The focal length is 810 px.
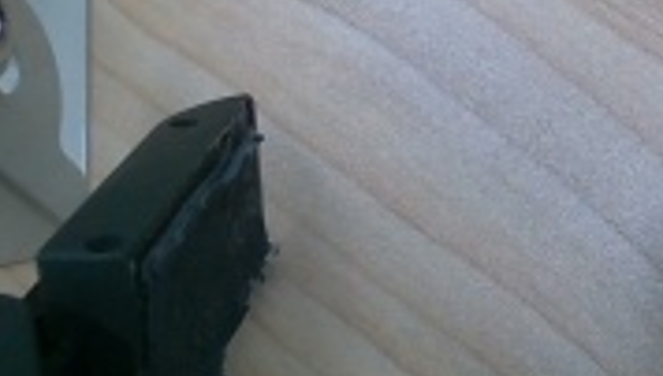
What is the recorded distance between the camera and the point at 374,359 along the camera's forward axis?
103 mm

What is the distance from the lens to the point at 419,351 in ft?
0.335

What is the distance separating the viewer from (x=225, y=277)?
82 mm

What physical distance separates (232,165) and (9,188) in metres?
0.031

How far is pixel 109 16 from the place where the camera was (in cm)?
12.8

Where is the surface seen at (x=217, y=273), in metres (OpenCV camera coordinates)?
(-0.010, 0.008, 0.080)

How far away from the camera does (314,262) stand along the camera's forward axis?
10.8 centimetres

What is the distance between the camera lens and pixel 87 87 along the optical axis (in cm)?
12.4

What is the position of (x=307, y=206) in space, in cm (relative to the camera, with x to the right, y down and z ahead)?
(-0.3, 0.2, 11.2)

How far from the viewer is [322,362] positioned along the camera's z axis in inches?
4.06

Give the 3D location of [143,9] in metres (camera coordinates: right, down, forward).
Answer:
(-0.029, -0.028, 0.128)

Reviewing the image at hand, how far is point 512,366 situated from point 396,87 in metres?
0.042

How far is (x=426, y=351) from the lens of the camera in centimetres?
10.2

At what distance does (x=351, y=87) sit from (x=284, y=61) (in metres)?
0.011

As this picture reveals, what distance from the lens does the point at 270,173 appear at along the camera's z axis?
114 mm

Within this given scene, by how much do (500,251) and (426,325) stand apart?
0.045 feet

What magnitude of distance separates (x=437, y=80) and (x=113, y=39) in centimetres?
5.0

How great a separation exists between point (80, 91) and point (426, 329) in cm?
6.1
